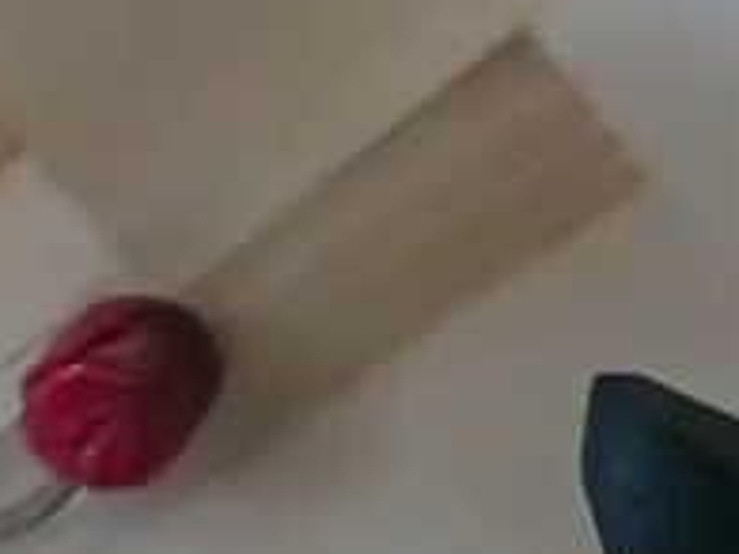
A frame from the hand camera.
how far between the spot at column 392, row 487 and the spot at column 17, row 210
I need it in inches. Answer: 2.2
how far between the spot at column 456, row 187 and the spot at column 411, row 271
I need it in inches. Answer: 0.4
how far between the spot at column 54, row 5 and the spot at column 187, row 36
I need it in inches. Answer: 0.6
From the viewpoint of this shot, is the spot at column 411, row 271 under 10 inches away? Answer: yes
How far does the camera sit from the spot at column 187, row 36 (inches)? Answer: 5.5
Camera distance of the spot at column 456, row 187 (inches)? Answer: 5.7
